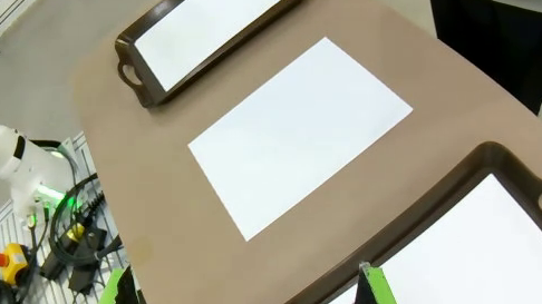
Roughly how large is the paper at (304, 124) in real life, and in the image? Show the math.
Physical size ≈ 29.4 cm
Edge pixels: (218, 193), (369, 73)
Apparent size = √((369 - 218)² + (193 - 73)²) = 193 px
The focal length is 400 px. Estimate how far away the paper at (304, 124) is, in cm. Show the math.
Distance from the camera = focal length · physical size / apparent size = 400 · 29.4 / 193 = 60.9 cm
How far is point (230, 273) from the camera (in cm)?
53.4
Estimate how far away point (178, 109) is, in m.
0.72
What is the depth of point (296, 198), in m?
0.54
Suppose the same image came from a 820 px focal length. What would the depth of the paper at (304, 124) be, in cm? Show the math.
Distance from the camera = focal length · physical size / apparent size = 820 · 29.4 / 193 = 124.9 cm
